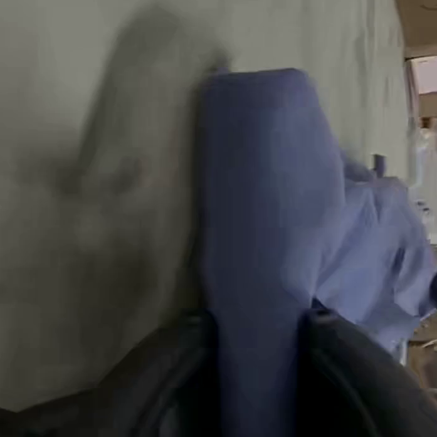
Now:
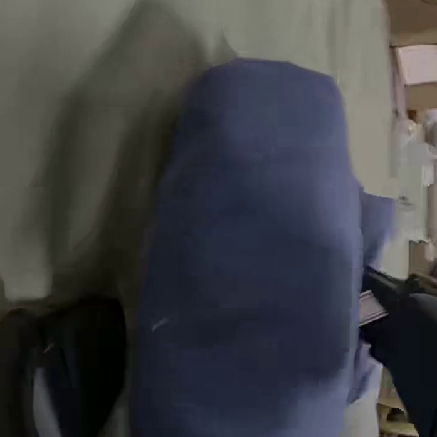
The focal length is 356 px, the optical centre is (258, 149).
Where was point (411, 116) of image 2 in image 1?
[426, 124]
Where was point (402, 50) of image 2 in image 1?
[416, 61]
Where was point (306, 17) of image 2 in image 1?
[341, 39]
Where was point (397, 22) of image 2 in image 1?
[410, 35]
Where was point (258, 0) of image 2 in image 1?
[308, 29]
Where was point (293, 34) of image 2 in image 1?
[332, 56]
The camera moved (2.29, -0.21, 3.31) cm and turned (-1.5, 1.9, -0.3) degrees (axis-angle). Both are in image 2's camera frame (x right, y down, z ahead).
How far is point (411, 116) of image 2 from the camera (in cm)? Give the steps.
In image 1: (426, 124)
Lens distortion: too large to triangulate
Depth ~ 123.6 cm
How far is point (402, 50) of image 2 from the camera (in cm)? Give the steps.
In image 1: (416, 61)
Lens distortion: too large to triangulate
Depth ~ 82.1 cm
